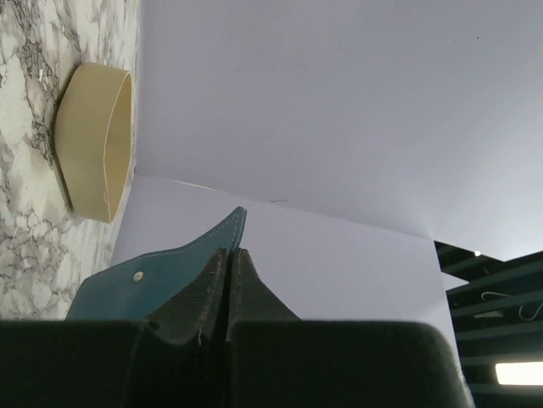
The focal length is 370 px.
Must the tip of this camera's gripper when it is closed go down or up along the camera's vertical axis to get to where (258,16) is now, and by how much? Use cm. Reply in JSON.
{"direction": "up", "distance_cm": 30.9}

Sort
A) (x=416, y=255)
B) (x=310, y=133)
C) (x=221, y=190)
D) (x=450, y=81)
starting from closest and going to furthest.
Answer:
(x=450, y=81) < (x=310, y=133) < (x=221, y=190) < (x=416, y=255)

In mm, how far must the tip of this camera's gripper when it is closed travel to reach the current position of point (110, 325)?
116

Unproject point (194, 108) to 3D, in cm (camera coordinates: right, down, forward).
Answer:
(-16.1, -19.9, 75.9)

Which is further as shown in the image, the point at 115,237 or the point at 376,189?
the point at 376,189

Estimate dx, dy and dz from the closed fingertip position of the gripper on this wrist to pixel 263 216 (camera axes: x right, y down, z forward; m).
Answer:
(-0.008, 0.014, 0.879)

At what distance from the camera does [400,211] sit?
3.400ft

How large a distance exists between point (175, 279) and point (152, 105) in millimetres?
671

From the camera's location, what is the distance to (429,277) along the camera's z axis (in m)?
1.10

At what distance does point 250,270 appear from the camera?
11.4cm

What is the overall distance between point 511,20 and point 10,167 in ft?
2.15

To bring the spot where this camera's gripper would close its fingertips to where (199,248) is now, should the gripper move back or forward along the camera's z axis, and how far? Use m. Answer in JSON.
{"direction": "forward", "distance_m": 0.019}

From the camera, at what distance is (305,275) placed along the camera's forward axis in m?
0.98

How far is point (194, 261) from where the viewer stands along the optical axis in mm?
166

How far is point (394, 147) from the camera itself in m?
0.81

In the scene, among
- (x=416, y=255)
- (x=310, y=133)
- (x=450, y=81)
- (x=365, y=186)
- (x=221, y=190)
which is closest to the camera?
(x=450, y=81)

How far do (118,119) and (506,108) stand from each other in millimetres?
675

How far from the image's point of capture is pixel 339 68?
0.64 metres

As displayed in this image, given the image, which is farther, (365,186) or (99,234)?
(365,186)

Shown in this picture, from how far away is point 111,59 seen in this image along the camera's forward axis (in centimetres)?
43.1

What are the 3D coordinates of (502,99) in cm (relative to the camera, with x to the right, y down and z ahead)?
(41.1, -18.7, 67.9)

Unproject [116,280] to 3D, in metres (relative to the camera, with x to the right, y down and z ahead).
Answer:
(-0.085, 0.042, 0.195)

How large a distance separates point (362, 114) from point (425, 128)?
135 millimetres

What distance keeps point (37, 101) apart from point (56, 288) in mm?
244

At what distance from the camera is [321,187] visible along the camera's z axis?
3.189 ft

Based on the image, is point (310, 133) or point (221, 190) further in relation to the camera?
point (221, 190)

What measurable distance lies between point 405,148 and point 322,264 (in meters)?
0.38
